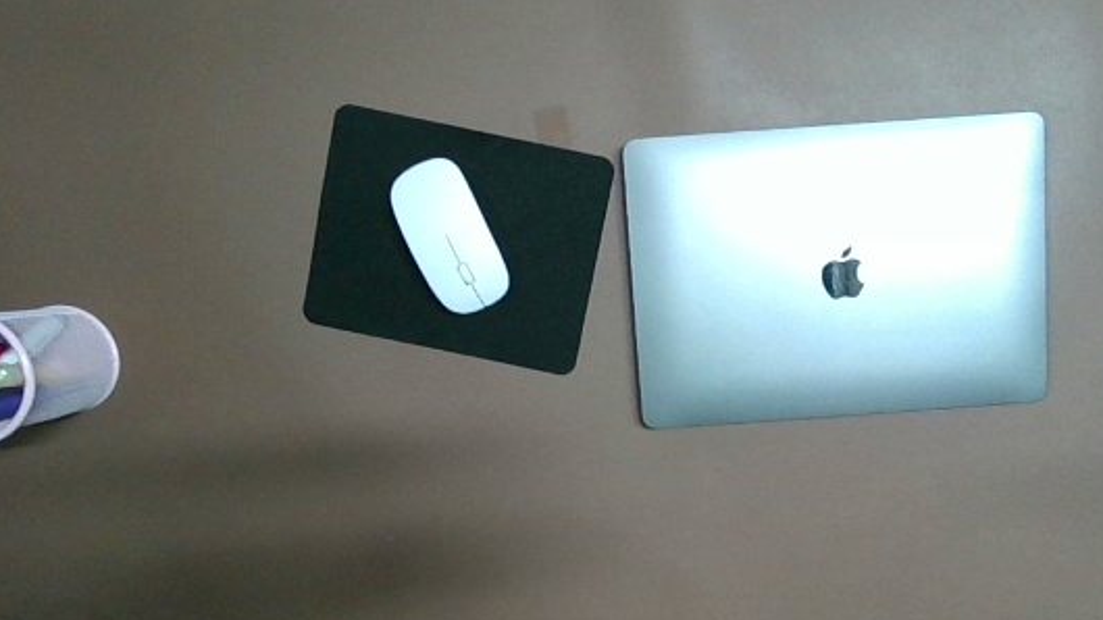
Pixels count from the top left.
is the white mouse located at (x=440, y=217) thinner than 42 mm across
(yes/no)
No.
